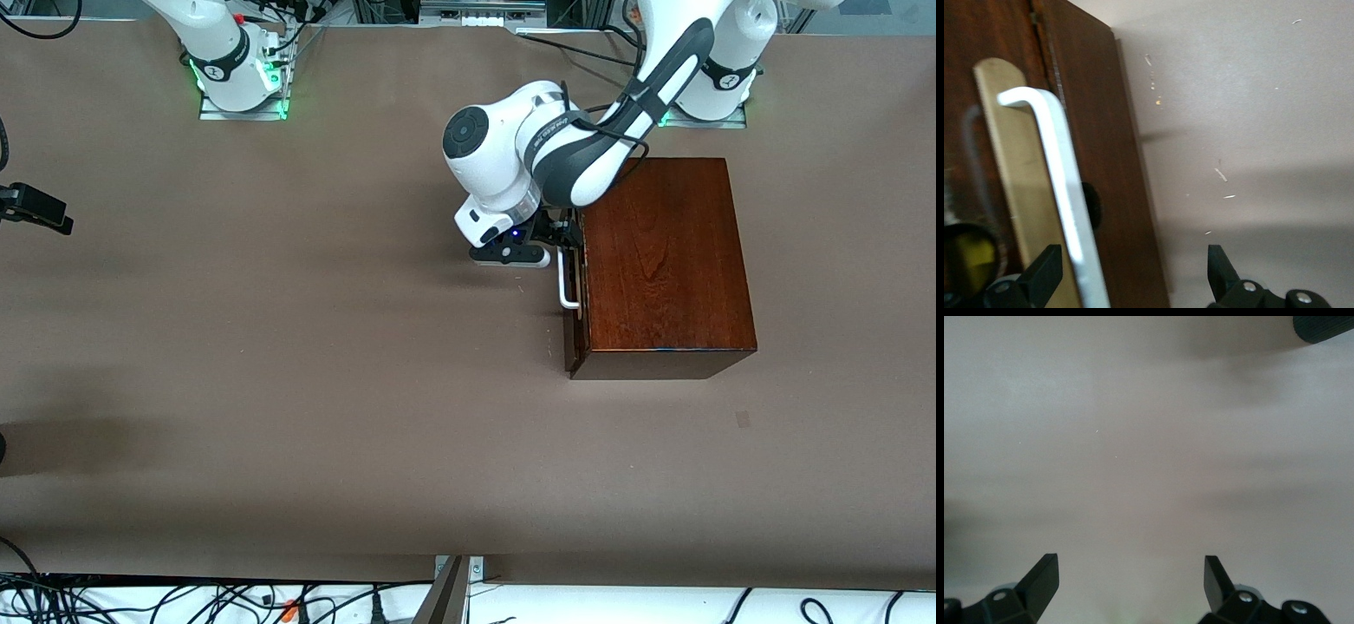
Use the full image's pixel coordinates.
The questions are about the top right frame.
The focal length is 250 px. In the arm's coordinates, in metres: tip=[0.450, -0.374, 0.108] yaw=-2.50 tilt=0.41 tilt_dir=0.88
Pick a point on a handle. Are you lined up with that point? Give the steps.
Handle: at (1060, 166)
Going straight down, the gripper lands at: (1184, 194)
Offset right in the picture ≈ -0.023 m
Offset up in the picture ≈ 0.062 m
Picture right, in the arm's axes = (cos(yaw), sin(yaw)) = (cos(-2.50), sin(-2.50)) = (-0.801, -0.598)
Picture up, in the arm's axes = (-sin(yaw), cos(yaw)) = (0.598, -0.801)
Move = offset right × picture right + offset up × picture up = -0.023 × (-0.801, -0.598) + 0.062 × (0.598, -0.801) = (0.055, -0.036) m
Goal = tip + move = (0.450, -0.374) + (0.055, -0.036) = (0.505, -0.410) m
Length of the move = √(0.055² + (-0.036)²) = 0.066 m
Lined up (within 0.02 m)? 0.066 ≥ 0.02, so no
